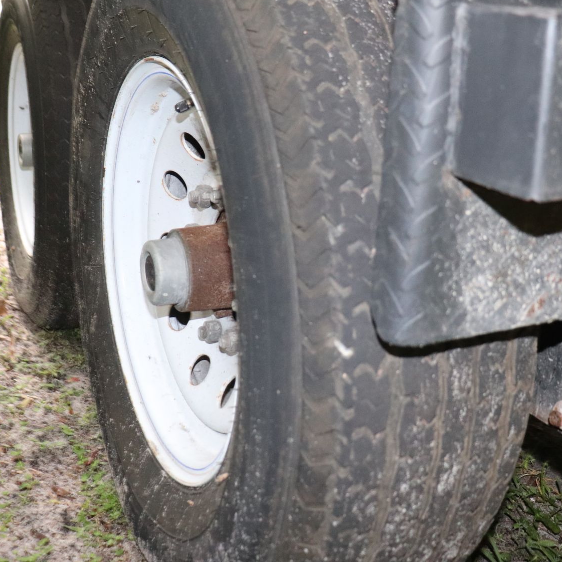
The estimated length of the wheel rim at (143,328) is 0.42 metres.
